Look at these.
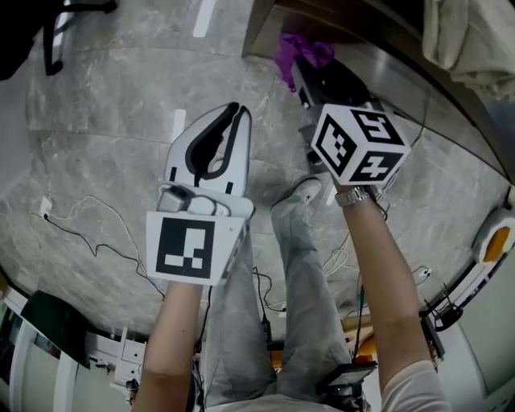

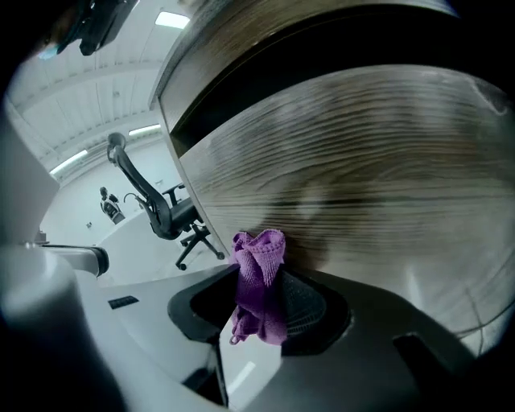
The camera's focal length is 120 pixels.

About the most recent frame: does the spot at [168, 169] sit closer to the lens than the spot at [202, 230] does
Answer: nope
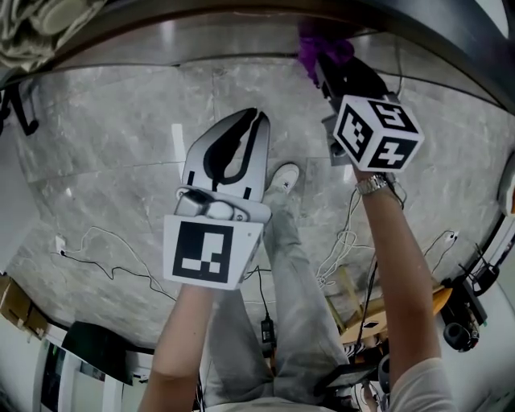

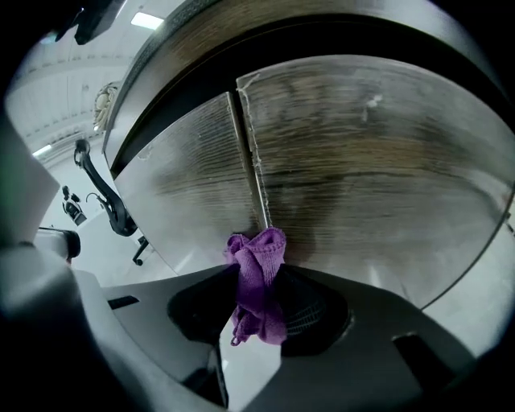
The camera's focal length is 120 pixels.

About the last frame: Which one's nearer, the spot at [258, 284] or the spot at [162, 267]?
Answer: spot at [258, 284]
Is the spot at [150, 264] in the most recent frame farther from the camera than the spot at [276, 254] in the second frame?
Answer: yep
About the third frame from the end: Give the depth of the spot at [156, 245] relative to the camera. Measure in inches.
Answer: 39.6
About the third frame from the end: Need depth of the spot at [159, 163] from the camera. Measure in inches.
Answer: 136.9
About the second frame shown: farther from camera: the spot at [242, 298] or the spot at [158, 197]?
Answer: spot at [158, 197]
